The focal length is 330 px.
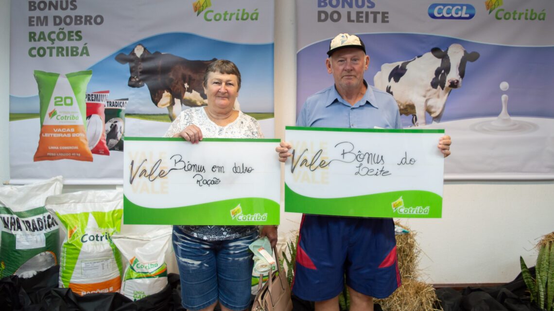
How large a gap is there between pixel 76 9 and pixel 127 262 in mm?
1919

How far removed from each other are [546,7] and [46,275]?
425 cm

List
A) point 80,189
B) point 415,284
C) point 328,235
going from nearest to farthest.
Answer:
1. point 328,235
2. point 415,284
3. point 80,189

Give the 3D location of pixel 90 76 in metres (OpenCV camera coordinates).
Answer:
(-1.42, -0.60, 2.49)

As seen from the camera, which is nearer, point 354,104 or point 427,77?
point 354,104

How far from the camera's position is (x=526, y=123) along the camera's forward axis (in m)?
2.54

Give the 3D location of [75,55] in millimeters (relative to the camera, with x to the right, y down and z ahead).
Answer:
(-1531, -765, 2490)

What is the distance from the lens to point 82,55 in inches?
98.0

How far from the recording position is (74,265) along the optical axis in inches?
85.7

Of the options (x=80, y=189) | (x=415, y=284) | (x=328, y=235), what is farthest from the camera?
(x=80, y=189)

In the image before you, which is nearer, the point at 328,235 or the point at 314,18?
the point at 328,235

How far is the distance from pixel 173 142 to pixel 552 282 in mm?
2484

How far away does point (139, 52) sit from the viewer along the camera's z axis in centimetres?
246

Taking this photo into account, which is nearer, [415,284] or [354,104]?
[354,104]

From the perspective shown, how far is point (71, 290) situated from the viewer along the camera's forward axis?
2154 mm

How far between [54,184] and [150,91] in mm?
995

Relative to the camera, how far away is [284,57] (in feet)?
8.24

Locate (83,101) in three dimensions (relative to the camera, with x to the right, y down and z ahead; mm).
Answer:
(-1472, -410, 2490)

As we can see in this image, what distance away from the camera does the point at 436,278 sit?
268 cm

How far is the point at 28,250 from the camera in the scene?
2.33 m

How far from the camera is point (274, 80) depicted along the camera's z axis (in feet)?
8.35

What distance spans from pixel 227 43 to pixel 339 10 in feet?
2.87

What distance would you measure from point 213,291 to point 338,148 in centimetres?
85
